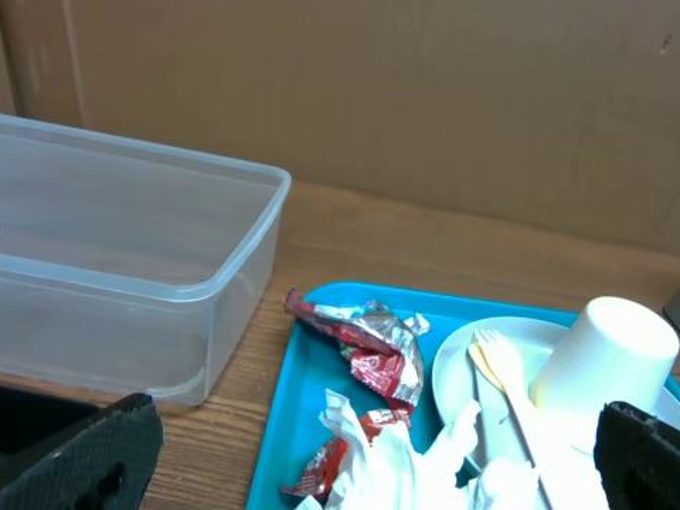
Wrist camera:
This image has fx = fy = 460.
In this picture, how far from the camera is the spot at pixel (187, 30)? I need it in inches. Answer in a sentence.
Relative to the camera, the spot at pixel (187, 30) sits at a depth of 21.9in.
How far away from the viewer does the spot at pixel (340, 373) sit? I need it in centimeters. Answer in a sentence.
In camera coordinates, the spot at pixel (340, 373) has a depth of 32.4cm.
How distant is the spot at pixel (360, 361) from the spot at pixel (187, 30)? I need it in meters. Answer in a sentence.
Measured point to point, the spot at pixel (187, 30) and the spot at pixel (360, 361) are 0.465m apart.
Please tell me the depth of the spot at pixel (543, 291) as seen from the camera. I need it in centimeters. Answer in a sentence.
The distance from the camera to the spot at pixel (543, 291) is 46.3cm.
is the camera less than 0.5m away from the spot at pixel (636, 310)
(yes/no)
Yes
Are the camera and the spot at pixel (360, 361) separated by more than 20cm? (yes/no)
Yes
